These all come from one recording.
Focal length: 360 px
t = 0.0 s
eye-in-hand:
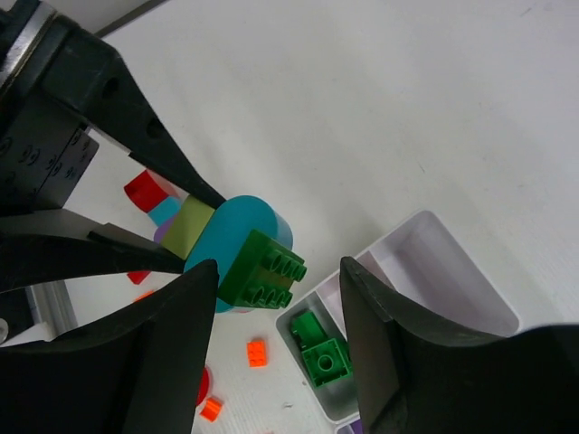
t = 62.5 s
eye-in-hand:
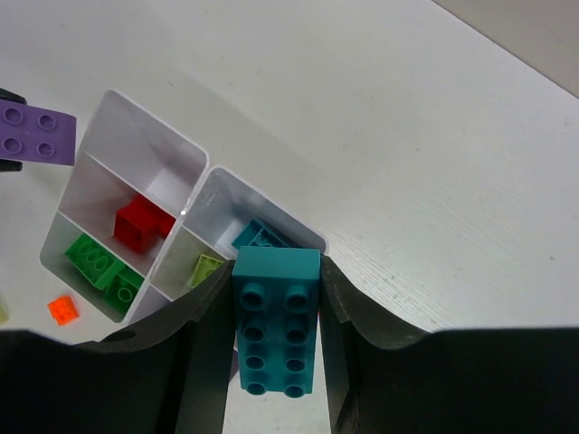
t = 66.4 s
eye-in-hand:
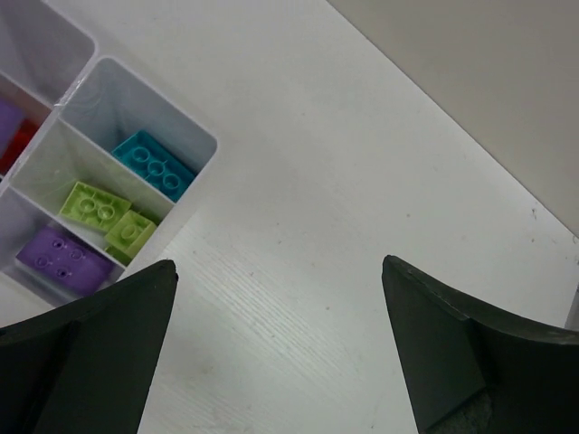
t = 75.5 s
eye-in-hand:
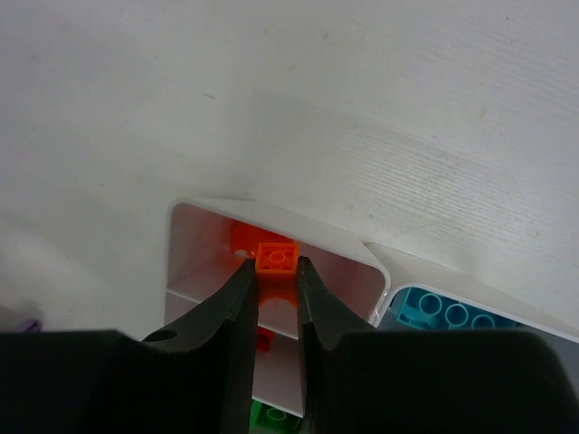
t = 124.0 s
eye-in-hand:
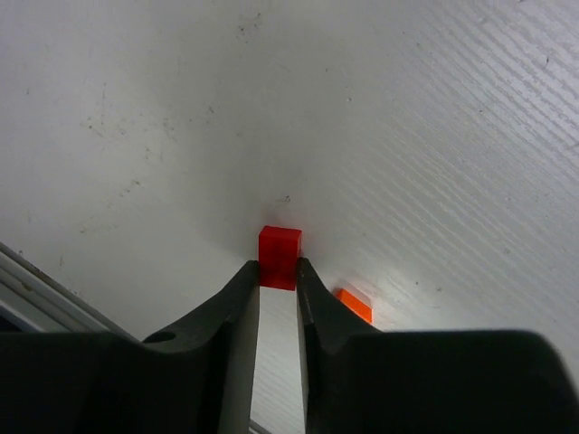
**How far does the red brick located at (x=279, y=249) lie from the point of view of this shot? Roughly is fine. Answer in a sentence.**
In this image, the depth of the red brick located at (x=279, y=249) is roughly 0.14 metres.

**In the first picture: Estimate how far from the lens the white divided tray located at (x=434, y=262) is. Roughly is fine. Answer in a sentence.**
The estimated depth of the white divided tray located at (x=434, y=262) from the camera is 0.30 metres.

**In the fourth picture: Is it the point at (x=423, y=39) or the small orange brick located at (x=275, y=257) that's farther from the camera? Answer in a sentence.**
Of the pair the point at (x=423, y=39) and the small orange brick located at (x=275, y=257), the one farther out is the point at (x=423, y=39).

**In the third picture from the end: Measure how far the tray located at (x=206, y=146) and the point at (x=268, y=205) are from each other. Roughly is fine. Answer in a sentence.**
The distance from the tray located at (x=206, y=146) to the point at (x=268, y=205) is 0.14 metres.

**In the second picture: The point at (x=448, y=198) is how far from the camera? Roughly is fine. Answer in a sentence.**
The camera is separated from the point at (x=448, y=198) by 0.37 metres.

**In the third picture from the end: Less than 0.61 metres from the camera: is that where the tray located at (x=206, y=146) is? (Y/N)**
Y

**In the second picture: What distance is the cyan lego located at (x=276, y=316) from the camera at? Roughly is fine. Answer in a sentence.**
In camera coordinates, the cyan lego located at (x=276, y=316) has a depth of 0.13 metres.

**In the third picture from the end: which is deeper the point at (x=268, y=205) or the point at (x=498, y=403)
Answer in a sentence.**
Of the point at (x=268, y=205) and the point at (x=498, y=403), the more remote from the camera is the point at (x=268, y=205).

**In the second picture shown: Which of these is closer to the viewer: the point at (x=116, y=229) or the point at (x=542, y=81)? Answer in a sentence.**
Between the point at (x=542, y=81) and the point at (x=116, y=229), the nearer to the camera turns out to be the point at (x=116, y=229).

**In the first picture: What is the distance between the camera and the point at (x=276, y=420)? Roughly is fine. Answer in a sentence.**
From the lens, the point at (x=276, y=420) is about 0.35 metres away.

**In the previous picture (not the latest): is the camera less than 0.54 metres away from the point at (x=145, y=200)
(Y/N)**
Y

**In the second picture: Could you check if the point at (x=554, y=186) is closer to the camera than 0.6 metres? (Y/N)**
Y

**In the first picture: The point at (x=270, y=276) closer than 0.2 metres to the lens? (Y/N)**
Y

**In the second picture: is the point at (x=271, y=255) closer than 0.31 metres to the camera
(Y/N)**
Y

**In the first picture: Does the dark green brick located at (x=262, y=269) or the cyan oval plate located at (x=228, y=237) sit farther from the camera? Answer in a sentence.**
Of the pair the dark green brick located at (x=262, y=269) and the cyan oval plate located at (x=228, y=237), the one farther out is the cyan oval plate.

